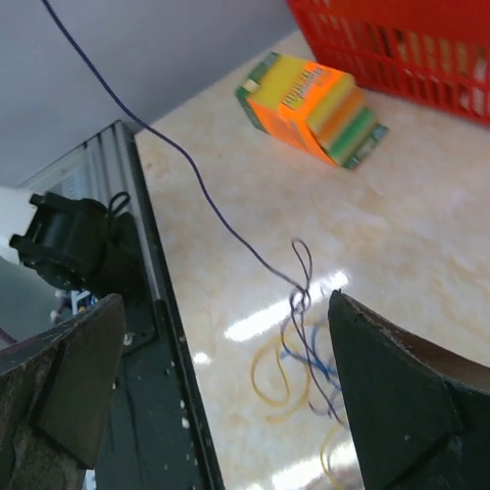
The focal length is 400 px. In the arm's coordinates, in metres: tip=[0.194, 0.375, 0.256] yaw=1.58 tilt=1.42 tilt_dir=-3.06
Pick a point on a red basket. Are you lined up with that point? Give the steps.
Red basket: pixel (479, 60)
Where the gripper would land if lowered straight down: (343, 403)
Error right in the picture ~ 0.162 m
Error up in the picture ~ 0.243 m
Picture right, in the arm's axes = (cos(yaw), sin(yaw)) = (cos(1.58), sin(1.58)) = (-0.009, 1.000)
Picture up, in the arm's axes = (-sin(yaw), cos(yaw)) = (-1.000, -0.009)
Move = error right * picture right + error up * picture up = 0.162 * (-0.009, 1.000) + 0.243 * (-1.000, -0.009) = (-0.244, 0.160) m
New position = tip + move = (0.194, 0.375) + (-0.244, 0.160) = (-0.050, 0.535) m
Distance to move = sqrt((-0.244)**2 + 0.160**2) = 0.292 m
Lined up (within 0.02 m)? 0.292 >= 0.02, so no
